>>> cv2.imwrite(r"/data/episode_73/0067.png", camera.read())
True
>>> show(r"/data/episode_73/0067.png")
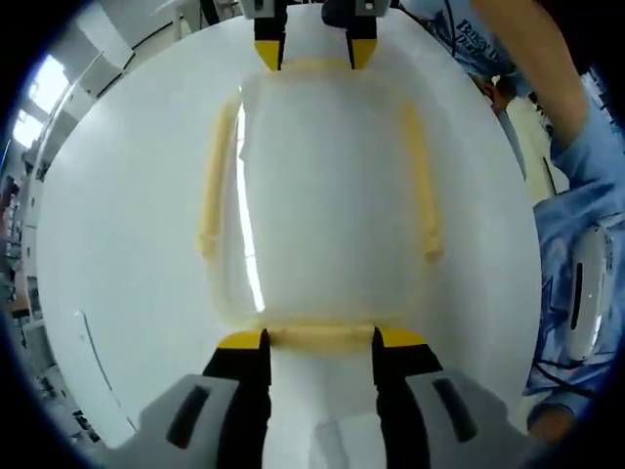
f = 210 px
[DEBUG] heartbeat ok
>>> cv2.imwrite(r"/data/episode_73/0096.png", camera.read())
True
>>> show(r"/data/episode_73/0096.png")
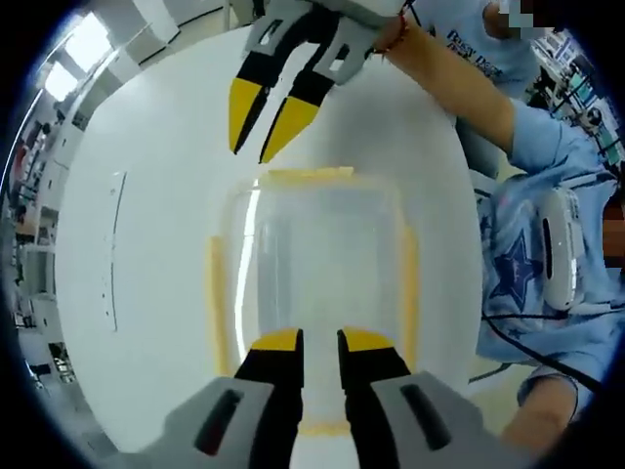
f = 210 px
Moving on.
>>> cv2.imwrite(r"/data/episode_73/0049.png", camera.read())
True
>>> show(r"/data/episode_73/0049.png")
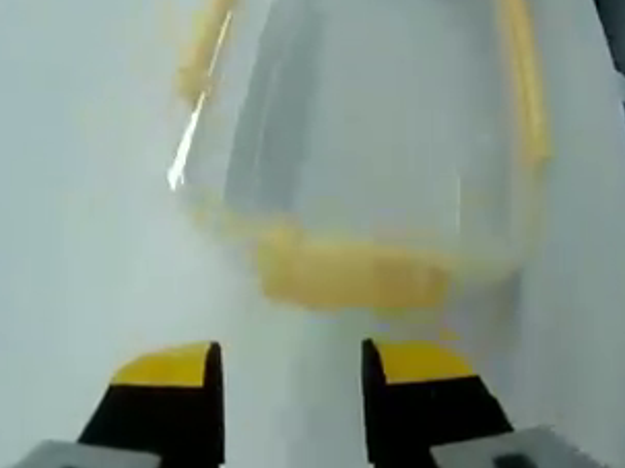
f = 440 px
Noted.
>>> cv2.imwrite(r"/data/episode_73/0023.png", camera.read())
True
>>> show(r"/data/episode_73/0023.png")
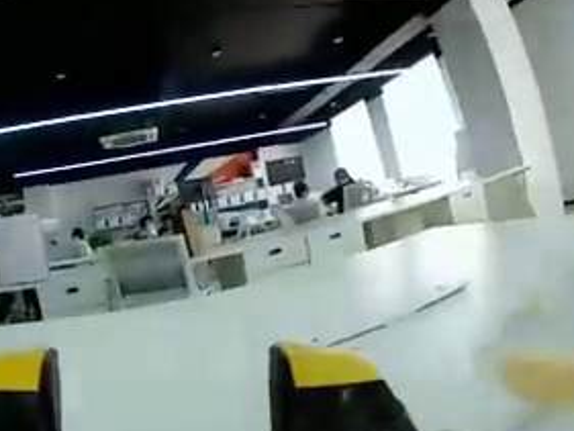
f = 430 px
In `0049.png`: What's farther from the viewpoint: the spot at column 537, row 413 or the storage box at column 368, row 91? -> the storage box at column 368, row 91
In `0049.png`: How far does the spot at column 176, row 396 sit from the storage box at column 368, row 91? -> ~0.199 meters
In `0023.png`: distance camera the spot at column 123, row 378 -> ~0.511 meters
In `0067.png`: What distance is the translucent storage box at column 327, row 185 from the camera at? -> ~0.135 meters
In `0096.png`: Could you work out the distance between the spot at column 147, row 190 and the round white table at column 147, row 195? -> ~0.012 meters
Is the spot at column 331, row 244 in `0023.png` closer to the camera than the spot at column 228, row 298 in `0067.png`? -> no
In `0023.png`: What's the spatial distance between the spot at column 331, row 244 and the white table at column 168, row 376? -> ~2.262 meters
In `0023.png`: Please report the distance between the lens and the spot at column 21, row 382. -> ~0.078 meters
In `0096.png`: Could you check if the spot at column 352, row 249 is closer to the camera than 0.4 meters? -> yes
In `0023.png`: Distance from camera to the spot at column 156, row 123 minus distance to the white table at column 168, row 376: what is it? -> ~4.323 meters
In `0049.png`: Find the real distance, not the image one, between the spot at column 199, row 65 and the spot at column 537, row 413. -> ~0.276 meters
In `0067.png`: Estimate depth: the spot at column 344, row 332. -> ~0.120 meters
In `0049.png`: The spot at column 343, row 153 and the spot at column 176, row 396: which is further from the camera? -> the spot at column 343, row 153
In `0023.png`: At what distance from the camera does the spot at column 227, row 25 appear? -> ~3.699 meters
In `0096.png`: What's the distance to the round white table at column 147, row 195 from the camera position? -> ~0.237 meters
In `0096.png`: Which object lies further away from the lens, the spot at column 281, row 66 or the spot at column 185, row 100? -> the spot at column 185, row 100
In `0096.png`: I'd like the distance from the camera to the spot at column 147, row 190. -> ~0.239 meters
